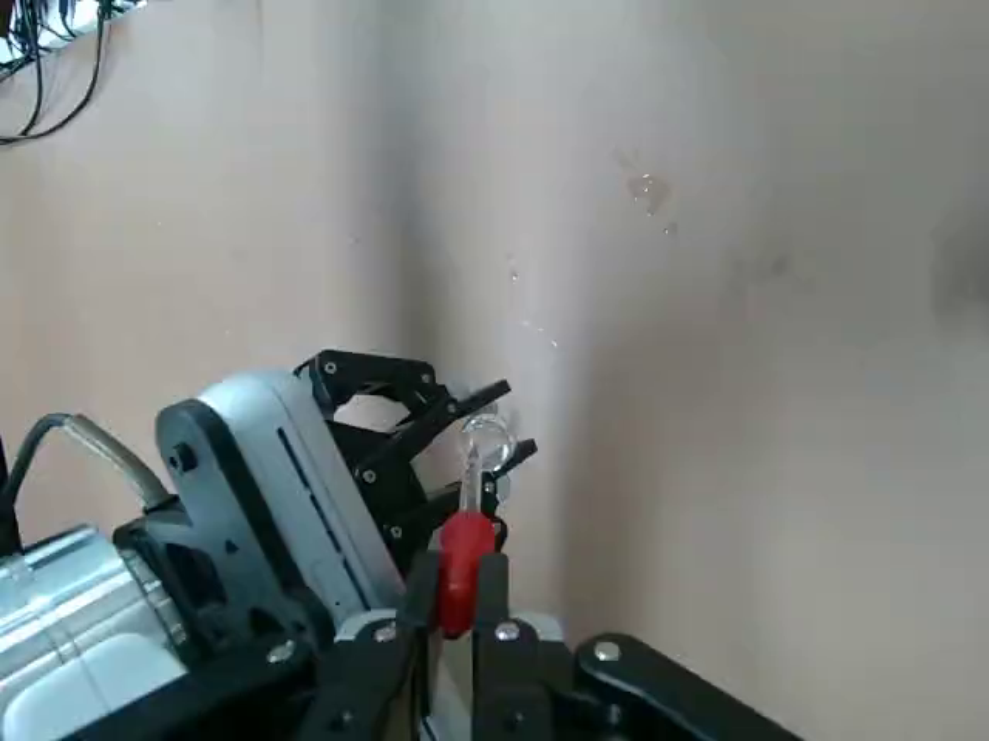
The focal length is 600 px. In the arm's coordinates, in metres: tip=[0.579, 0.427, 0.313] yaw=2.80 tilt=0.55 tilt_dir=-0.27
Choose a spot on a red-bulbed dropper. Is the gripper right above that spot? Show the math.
Red-bulbed dropper: pixel (465, 539)
Spot straight below the gripper: (716, 390)
Gap right in the picture ~ 0.000 m
Gap up in the picture ~ 0.012 m (as if seen from straight overhead; perspective puts the point's pixel below the landing spot)
Picture right, in the arm's axes = (cos(yaw), sin(yaw)) = (cos(2.80), sin(2.80)) = (-0.942, 0.335)
Picture up, in the arm's axes = (-sin(yaw), cos(yaw)) = (-0.335, -0.942)
Move = gap right * picture right + gap up * picture up = 0.000 * (-0.942, 0.335) + 0.012 * (-0.335, -0.942) = (-0.004, -0.011) m
New position = tip + move = (0.579, 0.427) + (-0.004, -0.011) = (0.575, 0.416) m
Distance to move = sqrt((-0.004)**2 + (-0.011)**2) = 0.012 m
Lined up (within 0.02 m)? 0.012 < 0.02, so yes
